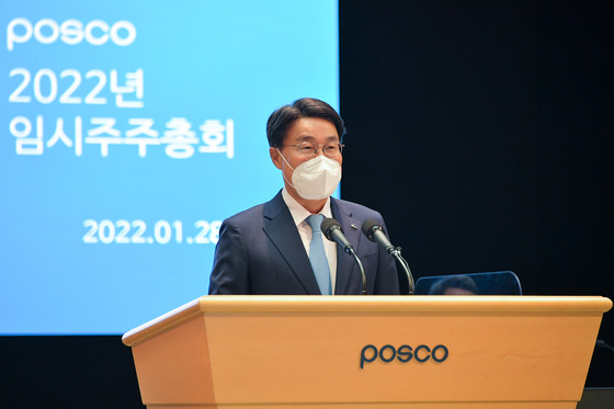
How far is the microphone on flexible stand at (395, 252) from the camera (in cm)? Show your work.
Edge pixels: (364, 222), (414, 290)
Actual size across the line of sight ≈ 17.8 cm
Apparent size = √((414 − 364)² + (290 − 222)²) = 84 px
Focal length ≈ 2230 px
Distance from the camera = focal length × actual size / apparent size = 2230 × 17.8 / 84 = 472.5 cm
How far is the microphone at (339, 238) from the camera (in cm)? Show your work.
Edge pixels: (322, 220), (366, 290)
Actual size across the line of sight ≈ 17.3 cm
Apparent size = √((366 − 322)² + (290 − 220)²) = 83 px
Distance from the camera = focal length × actual size / apparent size = 2230 × 17.3 / 83 = 464.8 cm
